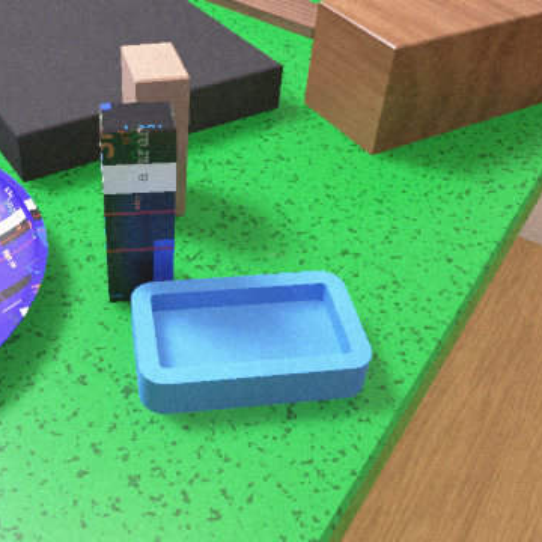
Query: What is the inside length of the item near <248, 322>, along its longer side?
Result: 6.1 centimetres
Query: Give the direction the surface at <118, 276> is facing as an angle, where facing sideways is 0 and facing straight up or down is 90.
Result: 0°
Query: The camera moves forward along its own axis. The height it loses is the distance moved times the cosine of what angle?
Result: 49°
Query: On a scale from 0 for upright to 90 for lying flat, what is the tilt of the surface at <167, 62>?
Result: 90°
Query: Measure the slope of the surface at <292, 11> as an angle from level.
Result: 1°
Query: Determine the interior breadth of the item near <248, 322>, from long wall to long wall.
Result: 3.3 centimetres
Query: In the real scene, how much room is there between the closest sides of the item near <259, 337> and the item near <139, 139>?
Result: 0.5 centimetres
